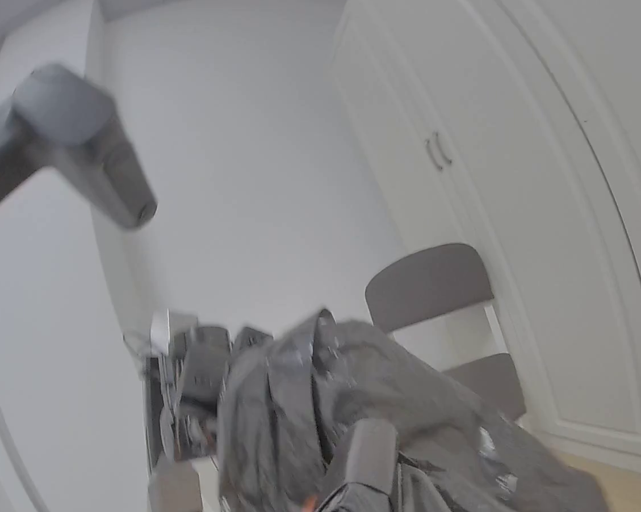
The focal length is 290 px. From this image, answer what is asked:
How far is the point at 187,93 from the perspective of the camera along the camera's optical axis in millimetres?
1302

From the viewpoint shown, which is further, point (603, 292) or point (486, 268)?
point (486, 268)

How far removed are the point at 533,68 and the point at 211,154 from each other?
1203 mm

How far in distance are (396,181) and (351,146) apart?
0.317 meters

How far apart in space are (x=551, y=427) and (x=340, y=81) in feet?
5.129

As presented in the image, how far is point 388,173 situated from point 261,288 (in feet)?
2.196

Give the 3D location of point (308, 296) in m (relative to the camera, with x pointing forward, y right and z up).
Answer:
(1.190, -0.051, -0.159)

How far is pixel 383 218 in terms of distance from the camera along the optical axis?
124.2 centimetres

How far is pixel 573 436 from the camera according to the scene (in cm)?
54.9

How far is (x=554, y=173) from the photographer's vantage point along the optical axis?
0.501 meters

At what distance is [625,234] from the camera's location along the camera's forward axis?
0.377 meters

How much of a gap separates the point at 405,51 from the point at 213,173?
0.869 m

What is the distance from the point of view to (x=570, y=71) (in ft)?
1.316

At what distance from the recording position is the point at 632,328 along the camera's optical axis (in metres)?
0.377

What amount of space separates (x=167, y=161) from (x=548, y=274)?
4.644ft

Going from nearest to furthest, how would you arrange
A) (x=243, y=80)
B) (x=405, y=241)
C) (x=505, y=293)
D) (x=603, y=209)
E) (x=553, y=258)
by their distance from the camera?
(x=603, y=209), (x=553, y=258), (x=505, y=293), (x=405, y=241), (x=243, y=80)

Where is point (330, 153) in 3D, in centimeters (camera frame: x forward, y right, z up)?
(128.7, 3.5, 44.6)

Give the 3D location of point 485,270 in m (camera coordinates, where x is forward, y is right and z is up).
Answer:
(0.754, 0.464, -0.028)

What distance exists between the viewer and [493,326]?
0.734 metres

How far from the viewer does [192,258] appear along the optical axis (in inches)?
46.38

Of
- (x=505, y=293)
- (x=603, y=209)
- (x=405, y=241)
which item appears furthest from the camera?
(x=405, y=241)

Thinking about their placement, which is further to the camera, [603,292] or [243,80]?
[243,80]

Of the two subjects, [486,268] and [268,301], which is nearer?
[486,268]
